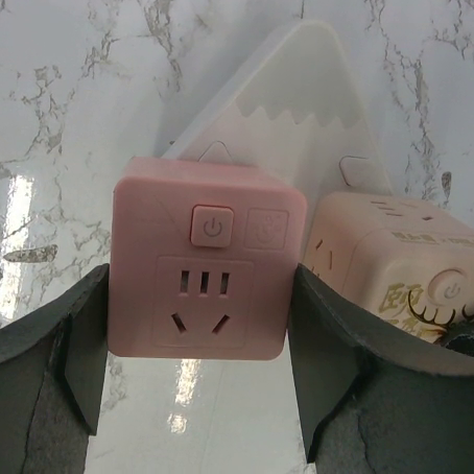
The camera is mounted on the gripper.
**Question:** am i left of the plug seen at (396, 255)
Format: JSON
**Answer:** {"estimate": true}

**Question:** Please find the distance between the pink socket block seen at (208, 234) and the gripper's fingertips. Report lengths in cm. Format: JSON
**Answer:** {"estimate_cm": 3.2}

